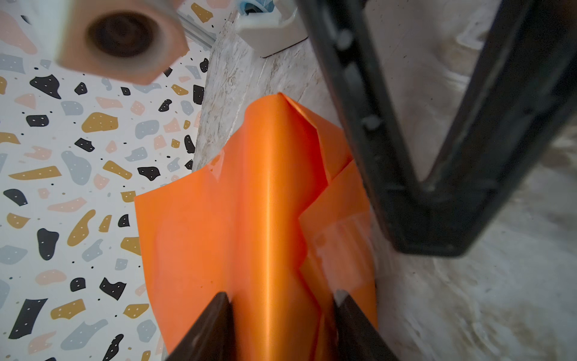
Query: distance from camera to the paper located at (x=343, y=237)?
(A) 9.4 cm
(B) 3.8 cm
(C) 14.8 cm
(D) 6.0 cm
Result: (A) 9.4 cm
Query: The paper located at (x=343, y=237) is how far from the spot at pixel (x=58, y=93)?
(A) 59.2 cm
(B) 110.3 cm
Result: (A) 59.2 cm
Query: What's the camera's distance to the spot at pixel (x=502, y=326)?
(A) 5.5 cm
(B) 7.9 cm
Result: (B) 7.9 cm
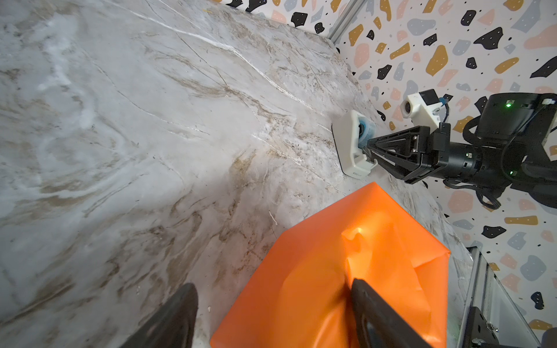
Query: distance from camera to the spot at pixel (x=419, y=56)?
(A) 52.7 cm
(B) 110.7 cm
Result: (A) 52.7 cm
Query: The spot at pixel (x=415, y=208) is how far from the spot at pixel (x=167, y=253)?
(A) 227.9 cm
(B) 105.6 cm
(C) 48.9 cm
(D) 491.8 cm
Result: (C) 48.9 cm
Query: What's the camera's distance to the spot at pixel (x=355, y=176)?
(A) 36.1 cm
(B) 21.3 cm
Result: (A) 36.1 cm
